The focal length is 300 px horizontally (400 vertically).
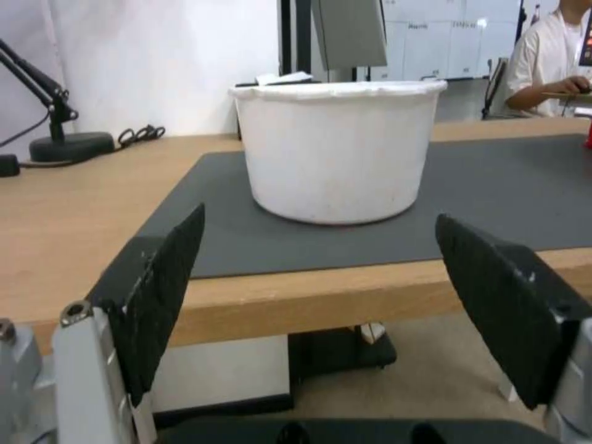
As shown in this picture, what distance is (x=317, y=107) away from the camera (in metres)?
0.24

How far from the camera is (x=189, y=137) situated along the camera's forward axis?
79.6 centimetres

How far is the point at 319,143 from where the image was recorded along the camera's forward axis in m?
0.26

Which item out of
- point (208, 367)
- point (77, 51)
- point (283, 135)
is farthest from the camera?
point (208, 367)

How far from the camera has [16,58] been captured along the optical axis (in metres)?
0.57

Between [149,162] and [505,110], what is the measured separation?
222.9cm

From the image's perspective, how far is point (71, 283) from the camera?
233 millimetres

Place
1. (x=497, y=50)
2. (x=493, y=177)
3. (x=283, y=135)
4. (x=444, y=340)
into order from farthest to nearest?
1. (x=497, y=50)
2. (x=444, y=340)
3. (x=493, y=177)
4. (x=283, y=135)

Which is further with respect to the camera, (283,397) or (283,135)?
(283,397)

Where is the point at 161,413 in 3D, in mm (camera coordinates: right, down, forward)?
(-467, 498, 1038)

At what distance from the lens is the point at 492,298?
9.3 centimetres

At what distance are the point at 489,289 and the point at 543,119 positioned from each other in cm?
106.2

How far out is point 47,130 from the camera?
73.0cm

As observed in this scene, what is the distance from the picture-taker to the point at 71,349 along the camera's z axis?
69 mm

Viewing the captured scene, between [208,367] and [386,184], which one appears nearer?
[386,184]

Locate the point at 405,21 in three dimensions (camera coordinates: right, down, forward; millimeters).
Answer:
(1016, -1406, 2777)

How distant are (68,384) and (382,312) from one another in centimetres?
20.0

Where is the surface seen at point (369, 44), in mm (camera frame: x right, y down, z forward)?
(434, -796, 1782)

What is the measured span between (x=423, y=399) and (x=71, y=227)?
4.032ft

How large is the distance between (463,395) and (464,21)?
9.015ft

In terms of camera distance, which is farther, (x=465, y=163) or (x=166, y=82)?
(x=166, y=82)

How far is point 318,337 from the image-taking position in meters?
1.31

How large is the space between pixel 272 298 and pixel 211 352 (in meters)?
0.88
